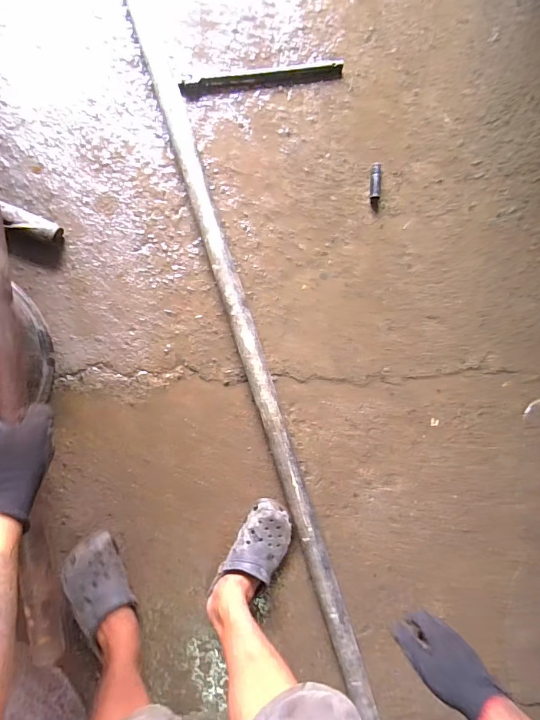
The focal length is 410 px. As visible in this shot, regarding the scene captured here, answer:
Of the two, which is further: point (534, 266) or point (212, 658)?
point (534, 266)

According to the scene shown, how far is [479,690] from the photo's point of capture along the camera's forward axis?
0.493 meters

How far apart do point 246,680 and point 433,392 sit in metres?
0.685

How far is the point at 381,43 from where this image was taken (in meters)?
0.940

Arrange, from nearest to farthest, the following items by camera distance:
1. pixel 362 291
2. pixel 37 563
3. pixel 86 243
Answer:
pixel 37 563 < pixel 86 243 < pixel 362 291

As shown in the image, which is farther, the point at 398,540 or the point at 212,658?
the point at 398,540

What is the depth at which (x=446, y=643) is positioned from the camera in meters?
0.558

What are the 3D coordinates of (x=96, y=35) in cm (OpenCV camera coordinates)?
(-36.9, -69.4, 86.9)

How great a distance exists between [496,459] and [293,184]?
814mm

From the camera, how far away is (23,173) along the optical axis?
0.828m

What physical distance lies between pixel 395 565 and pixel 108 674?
2.063 ft

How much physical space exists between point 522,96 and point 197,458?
3.818 feet

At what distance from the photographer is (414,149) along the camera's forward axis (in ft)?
3.160

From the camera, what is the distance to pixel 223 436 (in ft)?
2.937

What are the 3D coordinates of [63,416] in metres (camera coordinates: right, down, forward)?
(-0.424, 0.116, 0.836)

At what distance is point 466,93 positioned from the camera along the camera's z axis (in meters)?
0.970

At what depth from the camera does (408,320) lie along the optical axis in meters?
0.955

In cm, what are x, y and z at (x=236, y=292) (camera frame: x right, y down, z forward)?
(-7.0, -14.0, 84.4)

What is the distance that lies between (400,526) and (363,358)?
0.403 meters

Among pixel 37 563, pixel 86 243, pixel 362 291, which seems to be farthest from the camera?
pixel 362 291

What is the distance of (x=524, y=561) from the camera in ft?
3.307

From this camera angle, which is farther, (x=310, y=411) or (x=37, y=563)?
(x=310, y=411)

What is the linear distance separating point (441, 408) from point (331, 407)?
27.0 cm
